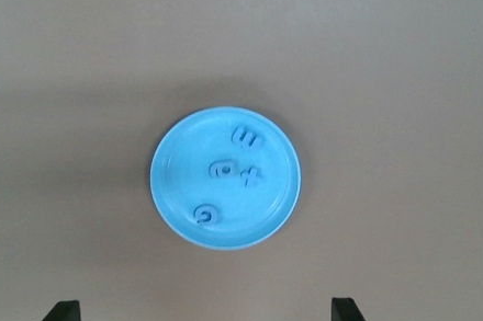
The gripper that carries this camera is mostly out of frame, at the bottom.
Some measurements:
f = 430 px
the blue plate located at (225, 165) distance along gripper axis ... 409 mm
